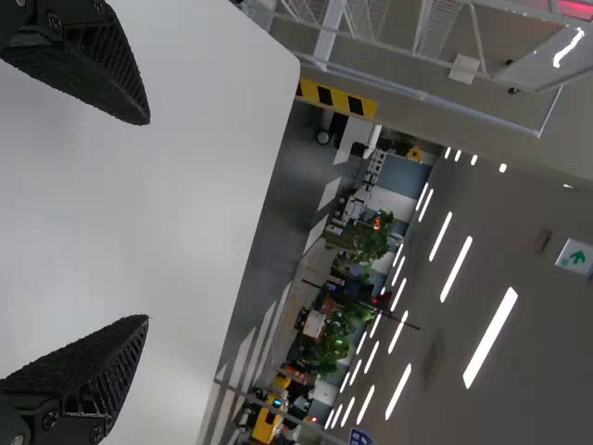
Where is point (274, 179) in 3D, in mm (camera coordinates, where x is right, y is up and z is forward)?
(-210, 392, 3618)

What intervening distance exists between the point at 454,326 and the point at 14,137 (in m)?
6.048

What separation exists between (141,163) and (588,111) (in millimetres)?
2175

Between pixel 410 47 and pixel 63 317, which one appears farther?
pixel 410 47

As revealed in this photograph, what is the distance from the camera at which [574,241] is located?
270.2 cm

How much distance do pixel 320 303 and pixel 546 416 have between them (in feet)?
28.982

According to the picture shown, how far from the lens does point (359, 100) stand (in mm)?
2040

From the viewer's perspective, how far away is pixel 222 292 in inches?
23.96

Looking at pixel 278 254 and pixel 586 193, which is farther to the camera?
pixel 278 254

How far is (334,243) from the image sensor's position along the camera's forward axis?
9080mm

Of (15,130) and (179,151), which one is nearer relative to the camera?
(15,130)

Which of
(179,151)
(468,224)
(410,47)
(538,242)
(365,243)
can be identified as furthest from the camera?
(365,243)

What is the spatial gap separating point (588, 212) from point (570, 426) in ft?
5.698

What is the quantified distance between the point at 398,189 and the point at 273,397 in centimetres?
979.9

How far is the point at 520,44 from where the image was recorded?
5.844 ft

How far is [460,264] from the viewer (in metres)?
6.208

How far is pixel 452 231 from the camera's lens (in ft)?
25.204

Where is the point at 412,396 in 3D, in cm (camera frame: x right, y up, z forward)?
(198.2, -301.1, 612.9)

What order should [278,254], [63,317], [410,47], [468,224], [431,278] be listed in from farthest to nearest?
[431,278], [468,224], [278,254], [410,47], [63,317]

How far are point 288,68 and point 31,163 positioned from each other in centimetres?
39.7

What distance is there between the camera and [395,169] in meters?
14.681

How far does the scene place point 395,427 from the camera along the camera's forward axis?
6377mm

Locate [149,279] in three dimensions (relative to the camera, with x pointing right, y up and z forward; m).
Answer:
(-0.152, -0.063, 0.377)
